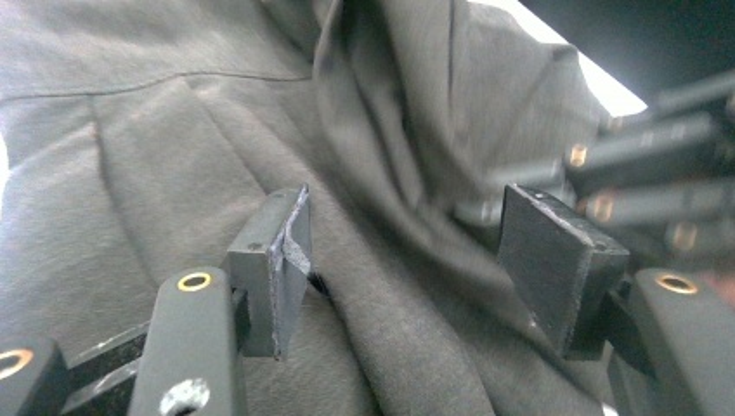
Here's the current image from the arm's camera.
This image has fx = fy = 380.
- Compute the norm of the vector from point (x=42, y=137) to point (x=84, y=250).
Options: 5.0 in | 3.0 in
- 3.0 in
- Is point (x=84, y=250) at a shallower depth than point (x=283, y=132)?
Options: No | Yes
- Yes
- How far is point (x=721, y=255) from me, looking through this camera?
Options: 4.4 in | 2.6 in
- 4.4 in
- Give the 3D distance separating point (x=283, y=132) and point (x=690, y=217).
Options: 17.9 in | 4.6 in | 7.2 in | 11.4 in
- 7.2 in
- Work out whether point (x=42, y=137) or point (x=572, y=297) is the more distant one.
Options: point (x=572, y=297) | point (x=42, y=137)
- point (x=42, y=137)
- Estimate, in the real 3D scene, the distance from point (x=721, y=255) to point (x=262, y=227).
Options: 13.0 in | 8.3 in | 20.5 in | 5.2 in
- 5.2 in
